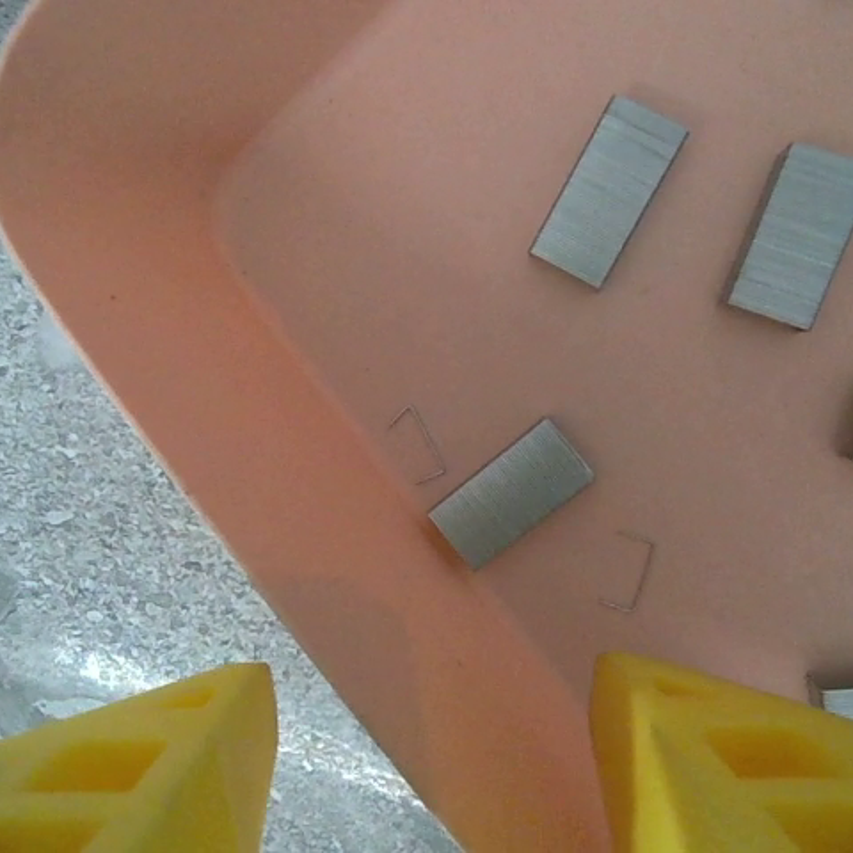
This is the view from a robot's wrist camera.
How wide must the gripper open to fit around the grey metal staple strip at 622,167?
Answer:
1.2 cm
